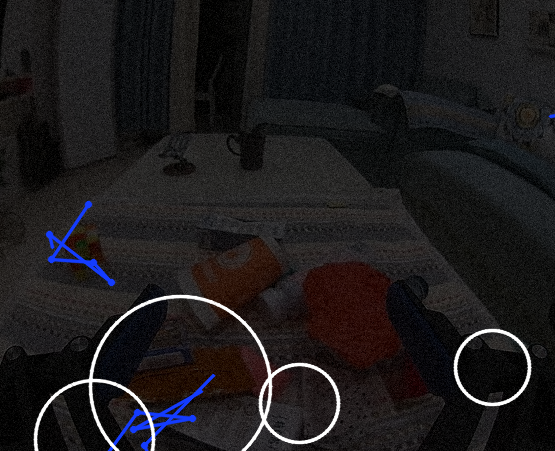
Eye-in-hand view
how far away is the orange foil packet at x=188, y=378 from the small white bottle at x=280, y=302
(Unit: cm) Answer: Approximately 13.6 cm.
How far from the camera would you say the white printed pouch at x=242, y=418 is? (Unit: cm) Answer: Somewhere near 16.9 cm.
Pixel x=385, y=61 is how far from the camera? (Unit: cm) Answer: About 204.8 cm from the camera.
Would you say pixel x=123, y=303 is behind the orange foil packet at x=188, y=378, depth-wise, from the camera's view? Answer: Yes
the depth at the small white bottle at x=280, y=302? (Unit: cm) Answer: Depth: 29.2 cm.
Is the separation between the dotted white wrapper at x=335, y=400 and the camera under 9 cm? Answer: No
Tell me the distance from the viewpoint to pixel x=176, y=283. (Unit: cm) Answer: The camera is 34.8 cm from pixel x=176, y=283.
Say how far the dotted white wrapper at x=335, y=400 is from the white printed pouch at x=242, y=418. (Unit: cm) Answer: Estimated: 9.6 cm.
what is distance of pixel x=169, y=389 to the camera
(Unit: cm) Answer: 16.9 cm, roughly.
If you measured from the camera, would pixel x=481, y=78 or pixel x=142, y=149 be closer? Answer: Pretty sure it's pixel x=481, y=78.
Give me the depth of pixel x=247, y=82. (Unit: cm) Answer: 205.2 cm or so.
